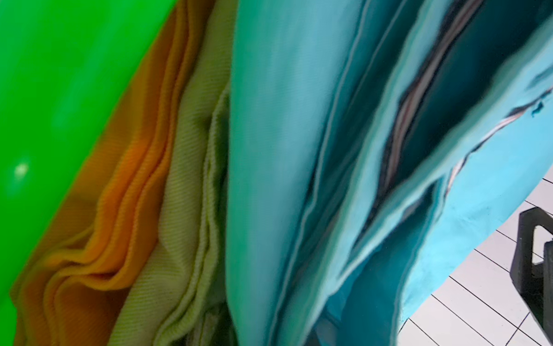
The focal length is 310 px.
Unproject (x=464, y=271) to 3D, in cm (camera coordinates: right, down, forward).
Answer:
(43.2, 20.9, 79.6)

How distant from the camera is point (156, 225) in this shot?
0.094 metres

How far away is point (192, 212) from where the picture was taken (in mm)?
89

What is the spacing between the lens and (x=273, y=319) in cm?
7.1

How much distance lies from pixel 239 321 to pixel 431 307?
89.8cm

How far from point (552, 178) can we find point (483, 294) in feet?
0.909

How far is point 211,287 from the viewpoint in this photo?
3.45 inches

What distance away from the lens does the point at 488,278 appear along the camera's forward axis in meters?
0.770

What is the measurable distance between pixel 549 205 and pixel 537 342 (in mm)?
261

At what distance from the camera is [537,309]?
0.274m

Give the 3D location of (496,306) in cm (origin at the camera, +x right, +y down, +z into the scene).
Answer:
(47.7, 26.7, 76.1)

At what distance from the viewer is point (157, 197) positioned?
0.093m

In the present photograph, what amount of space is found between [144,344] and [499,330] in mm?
882

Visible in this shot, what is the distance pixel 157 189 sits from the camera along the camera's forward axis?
0.302ft

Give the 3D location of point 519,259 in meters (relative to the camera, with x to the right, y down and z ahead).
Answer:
(0.207, 0.067, 0.297)

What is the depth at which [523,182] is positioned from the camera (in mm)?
200
